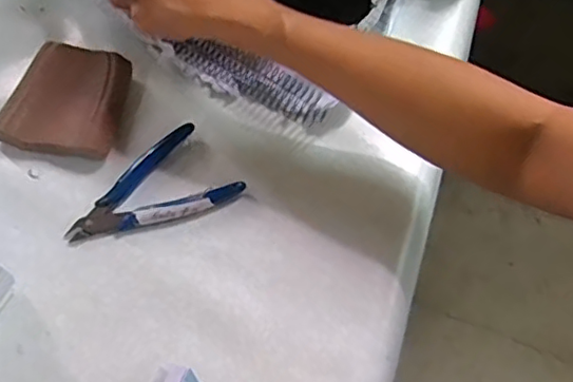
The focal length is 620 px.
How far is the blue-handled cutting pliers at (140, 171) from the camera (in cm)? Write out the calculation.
Edge pixels: (65, 235), (191, 133)
Real size parallel to the image plane ≈ 11.7 cm
Apparent size = √((191 − 65)² + (235 − 133)²) = 162 px
Depth = focal length × real size / apparent size = 620 × 11.7 / 162 = 44.8 cm
